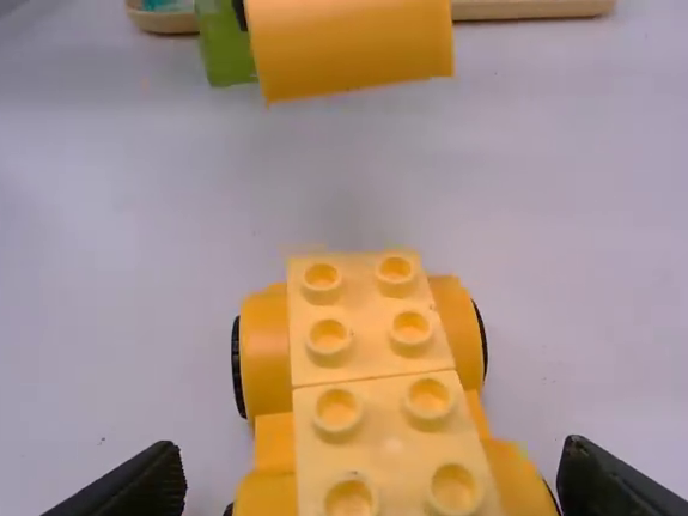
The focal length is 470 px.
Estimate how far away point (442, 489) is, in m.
0.08
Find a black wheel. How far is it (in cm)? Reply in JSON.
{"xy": [236, 326], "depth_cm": 11.5}
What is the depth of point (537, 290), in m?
0.16
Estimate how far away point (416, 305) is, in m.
0.10
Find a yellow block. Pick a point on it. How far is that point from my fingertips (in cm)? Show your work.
Where the fingertips would meet: pixel (369, 465), depth ≈ 9.5 cm
Yellow block: pixel (315, 47), depth ≈ 7.5 cm
Ahead = object depth − fingertip depth = 7.5 − 9.5 = -2.0 cm
Right of the fingertips ≈ -0.9 cm
Down from the fingertips ≈ -7.4 cm
Total distance = √(ahead² + right² + down²) = √((-2.0)² + (-0.9)² + (-7.4)²) = 7.7 cm
